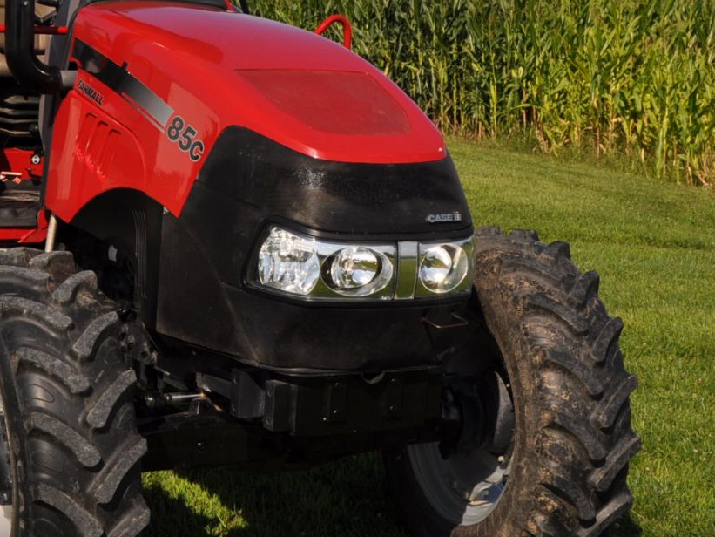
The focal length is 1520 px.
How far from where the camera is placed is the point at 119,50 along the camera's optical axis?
400 centimetres

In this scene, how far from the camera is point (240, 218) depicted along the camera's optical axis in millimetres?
3582

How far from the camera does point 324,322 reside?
11.7 feet

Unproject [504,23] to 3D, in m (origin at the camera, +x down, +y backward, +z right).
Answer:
(-2.63, -16.36, 1.58)

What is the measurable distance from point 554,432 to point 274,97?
115 cm

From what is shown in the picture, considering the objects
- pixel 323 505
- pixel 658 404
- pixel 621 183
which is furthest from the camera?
pixel 621 183

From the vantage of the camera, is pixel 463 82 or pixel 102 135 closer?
pixel 102 135

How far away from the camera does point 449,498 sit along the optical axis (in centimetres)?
459

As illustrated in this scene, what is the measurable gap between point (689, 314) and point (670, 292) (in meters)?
0.57

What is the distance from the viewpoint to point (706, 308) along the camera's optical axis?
8210mm

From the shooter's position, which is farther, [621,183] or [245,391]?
[621,183]

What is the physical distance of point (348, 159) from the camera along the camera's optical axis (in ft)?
11.8

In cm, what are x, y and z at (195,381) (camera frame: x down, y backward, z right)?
(29, -395, -42)

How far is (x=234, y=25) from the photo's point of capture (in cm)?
408

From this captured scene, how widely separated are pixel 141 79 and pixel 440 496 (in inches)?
62.4

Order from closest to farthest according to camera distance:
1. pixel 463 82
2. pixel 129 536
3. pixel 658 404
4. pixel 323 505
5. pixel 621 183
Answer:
1. pixel 129 536
2. pixel 323 505
3. pixel 658 404
4. pixel 621 183
5. pixel 463 82

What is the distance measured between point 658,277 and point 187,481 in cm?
460

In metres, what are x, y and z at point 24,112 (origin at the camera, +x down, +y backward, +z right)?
(-0.52, -5.01, -1.11)

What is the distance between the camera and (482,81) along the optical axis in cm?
1674

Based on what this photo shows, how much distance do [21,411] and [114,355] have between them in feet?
0.84

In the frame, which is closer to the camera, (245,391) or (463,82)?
(245,391)

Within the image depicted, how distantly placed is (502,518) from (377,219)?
1.06m

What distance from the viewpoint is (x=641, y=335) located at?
745 centimetres
